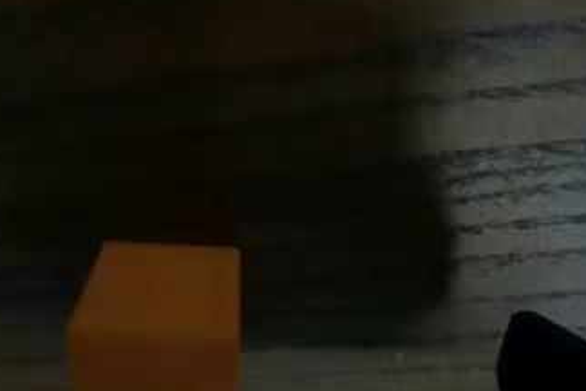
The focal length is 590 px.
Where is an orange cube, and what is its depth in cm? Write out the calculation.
Location: (154, 328)
Endpoints: (69, 348), (239, 348)
Size in pixels = 239 - 69 = 170 px
Real size ≈ 2.5 cm
Distance = focal length × real size / size in pixels = 590 × 2.5 / 170 = 8.7 cm
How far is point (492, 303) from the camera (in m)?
0.111
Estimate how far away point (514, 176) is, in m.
0.104
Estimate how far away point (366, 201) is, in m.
0.106
